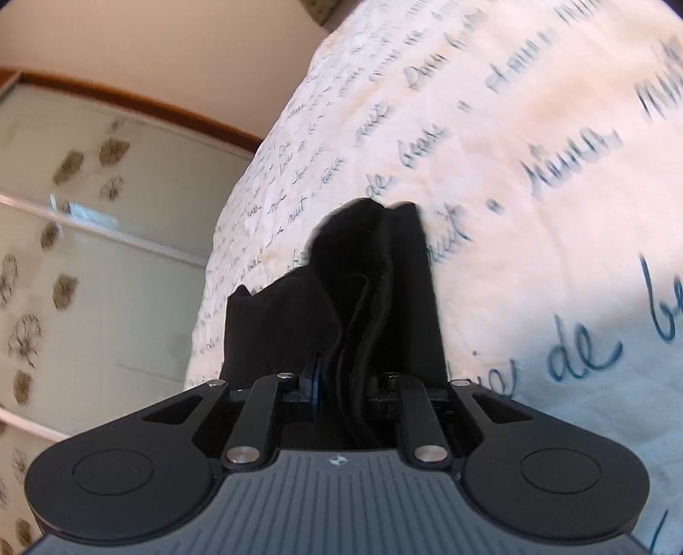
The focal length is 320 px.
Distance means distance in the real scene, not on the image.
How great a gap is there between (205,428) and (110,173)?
152.2 centimetres

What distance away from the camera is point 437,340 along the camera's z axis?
111 millimetres

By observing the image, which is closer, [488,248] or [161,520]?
[161,520]

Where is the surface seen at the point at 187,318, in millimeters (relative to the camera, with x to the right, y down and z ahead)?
(-556, 103, 1048)

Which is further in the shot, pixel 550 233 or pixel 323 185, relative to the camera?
pixel 323 185

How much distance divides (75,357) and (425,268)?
113.2 centimetres

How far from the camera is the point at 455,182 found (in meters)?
0.125

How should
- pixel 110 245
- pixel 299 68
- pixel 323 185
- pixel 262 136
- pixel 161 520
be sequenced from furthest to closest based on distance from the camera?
pixel 262 136 > pixel 299 68 > pixel 110 245 > pixel 323 185 > pixel 161 520

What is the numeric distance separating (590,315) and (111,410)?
1.137 meters

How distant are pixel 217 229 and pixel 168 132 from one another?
0.952 meters

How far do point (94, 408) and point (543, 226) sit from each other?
1149 mm

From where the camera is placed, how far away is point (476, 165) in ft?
0.381

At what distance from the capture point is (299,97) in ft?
1.575

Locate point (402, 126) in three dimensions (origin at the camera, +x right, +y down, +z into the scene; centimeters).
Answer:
(3.6, -9.9, 17.3)

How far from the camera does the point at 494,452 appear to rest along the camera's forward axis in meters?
0.053

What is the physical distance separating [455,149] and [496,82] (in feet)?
0.132

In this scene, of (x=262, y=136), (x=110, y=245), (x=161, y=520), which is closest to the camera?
(x=161, y=520)

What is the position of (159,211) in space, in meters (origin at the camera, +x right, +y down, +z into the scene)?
(-0.764, -0.329, 1.155)

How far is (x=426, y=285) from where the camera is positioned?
12.2 centimetres

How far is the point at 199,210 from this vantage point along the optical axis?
1.265m

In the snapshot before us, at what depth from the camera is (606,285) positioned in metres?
0.065

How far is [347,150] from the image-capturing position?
23.9cm

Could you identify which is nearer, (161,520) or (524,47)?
(161,520)
